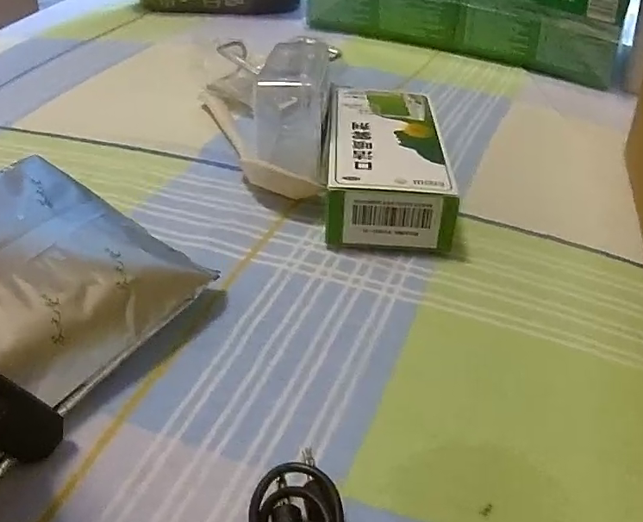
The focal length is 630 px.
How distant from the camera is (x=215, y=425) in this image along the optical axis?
0.647ft

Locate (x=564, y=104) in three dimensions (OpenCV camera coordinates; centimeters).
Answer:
(17.6, -12.1, 44.5)

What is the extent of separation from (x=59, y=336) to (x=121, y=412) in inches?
1.38

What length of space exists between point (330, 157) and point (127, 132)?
15.3cm

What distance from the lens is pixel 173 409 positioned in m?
0.20

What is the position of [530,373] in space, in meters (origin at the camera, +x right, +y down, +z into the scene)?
(0.076, 0.039, 0.224)

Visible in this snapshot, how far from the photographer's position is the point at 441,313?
0.25 m

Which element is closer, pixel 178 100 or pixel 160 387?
pixel 160 387

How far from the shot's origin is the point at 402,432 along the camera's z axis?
0.20 meters

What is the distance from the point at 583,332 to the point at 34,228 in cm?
20.7

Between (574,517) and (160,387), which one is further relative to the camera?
(160,387)

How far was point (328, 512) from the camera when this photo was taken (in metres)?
0.14

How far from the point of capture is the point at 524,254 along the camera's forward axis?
0.941 ft

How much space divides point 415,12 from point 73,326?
417 mm

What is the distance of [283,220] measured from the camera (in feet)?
0.98

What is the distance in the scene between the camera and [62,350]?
18.3cm

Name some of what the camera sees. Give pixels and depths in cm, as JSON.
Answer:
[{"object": "foil pouch", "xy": [24, 316], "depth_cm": 17.5}, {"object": "green carton", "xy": [390, 170], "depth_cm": 27.6}]

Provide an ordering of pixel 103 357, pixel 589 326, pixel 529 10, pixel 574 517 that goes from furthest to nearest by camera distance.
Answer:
pixel 529 10 > pixel 589 326 > pixel 103 357 > pixel 574 517
